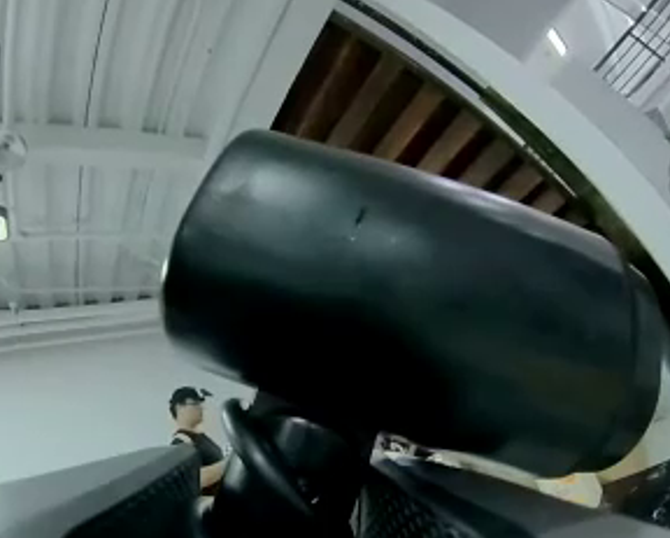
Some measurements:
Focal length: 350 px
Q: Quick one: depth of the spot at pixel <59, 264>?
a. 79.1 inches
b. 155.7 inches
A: a
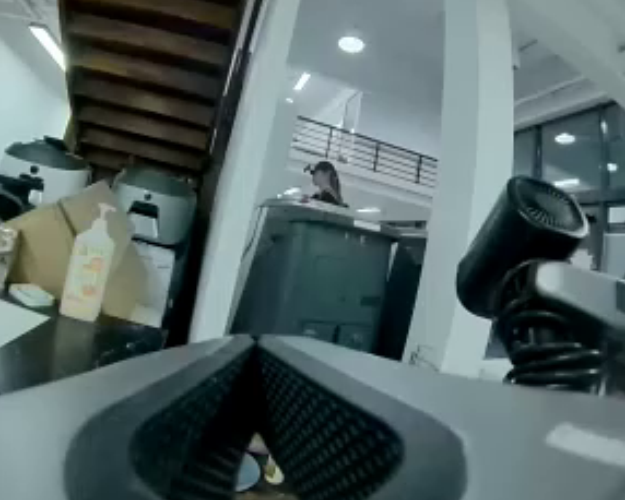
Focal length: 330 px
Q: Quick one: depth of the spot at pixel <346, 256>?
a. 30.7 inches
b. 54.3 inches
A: b
